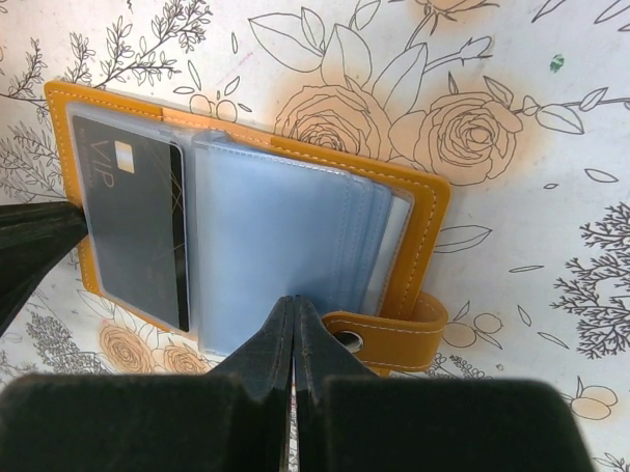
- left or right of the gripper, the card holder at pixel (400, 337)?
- Right
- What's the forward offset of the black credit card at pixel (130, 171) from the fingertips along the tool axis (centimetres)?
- About 4 cm
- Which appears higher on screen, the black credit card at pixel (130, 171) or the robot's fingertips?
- The black credit card at pixel (130, 171)
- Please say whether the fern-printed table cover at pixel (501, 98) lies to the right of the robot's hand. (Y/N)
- Y
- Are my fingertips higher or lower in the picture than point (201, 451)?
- Higher
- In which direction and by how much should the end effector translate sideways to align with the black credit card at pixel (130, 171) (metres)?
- Left by 0.06 m
